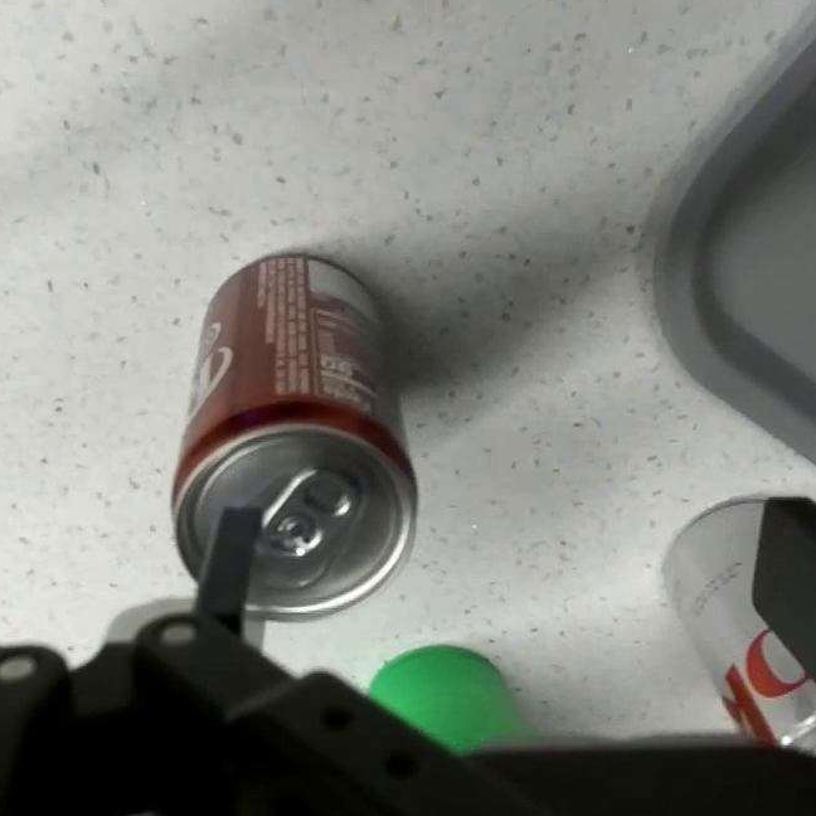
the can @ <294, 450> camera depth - 19.5 cm
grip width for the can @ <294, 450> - 4.9 cm
